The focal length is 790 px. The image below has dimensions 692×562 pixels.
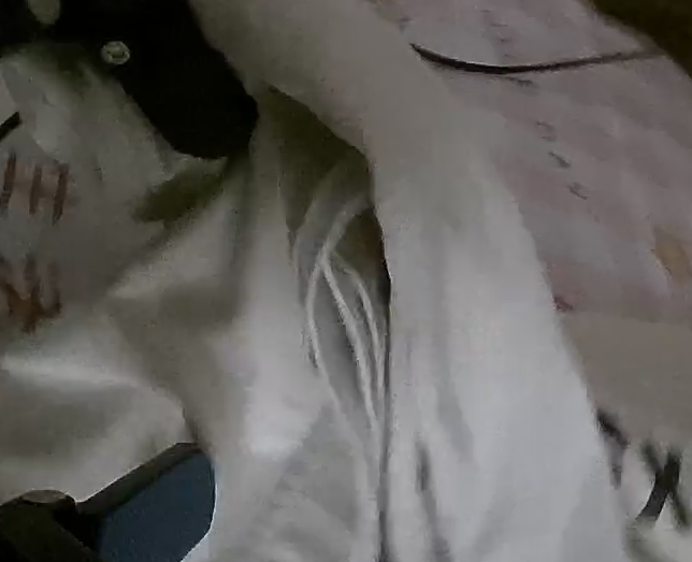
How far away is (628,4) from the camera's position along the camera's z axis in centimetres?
51.0

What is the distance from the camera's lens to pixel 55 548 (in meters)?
0.077

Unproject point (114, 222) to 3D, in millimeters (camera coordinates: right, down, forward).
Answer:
(-70, -17, 235)

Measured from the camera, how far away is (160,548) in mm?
108

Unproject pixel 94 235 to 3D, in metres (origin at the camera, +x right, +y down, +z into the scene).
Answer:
(-0.075, -0.013, 0.230)

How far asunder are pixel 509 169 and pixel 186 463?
0.272 metres

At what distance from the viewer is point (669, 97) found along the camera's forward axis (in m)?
0.509

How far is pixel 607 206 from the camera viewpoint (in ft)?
1.277

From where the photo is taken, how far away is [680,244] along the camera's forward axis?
0.411 metres

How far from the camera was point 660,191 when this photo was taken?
43.0cm

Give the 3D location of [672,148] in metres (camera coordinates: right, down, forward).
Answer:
(0.202, -0.083, 0.468)

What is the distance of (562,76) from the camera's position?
1.435 ft

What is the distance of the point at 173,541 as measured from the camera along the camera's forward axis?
11.1cm
